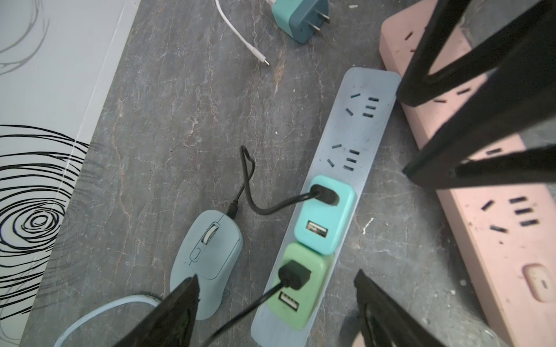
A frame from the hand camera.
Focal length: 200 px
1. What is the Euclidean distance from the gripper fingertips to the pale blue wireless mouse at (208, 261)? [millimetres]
111
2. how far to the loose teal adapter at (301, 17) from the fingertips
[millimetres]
219
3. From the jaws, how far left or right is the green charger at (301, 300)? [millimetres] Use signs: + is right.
14
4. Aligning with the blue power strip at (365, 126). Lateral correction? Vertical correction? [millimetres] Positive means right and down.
70, -50
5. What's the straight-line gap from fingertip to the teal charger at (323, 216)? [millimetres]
42
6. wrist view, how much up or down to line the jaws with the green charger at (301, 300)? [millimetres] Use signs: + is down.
19
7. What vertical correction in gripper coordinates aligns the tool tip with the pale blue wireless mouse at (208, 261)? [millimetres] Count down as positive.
63
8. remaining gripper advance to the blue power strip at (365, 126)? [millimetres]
91
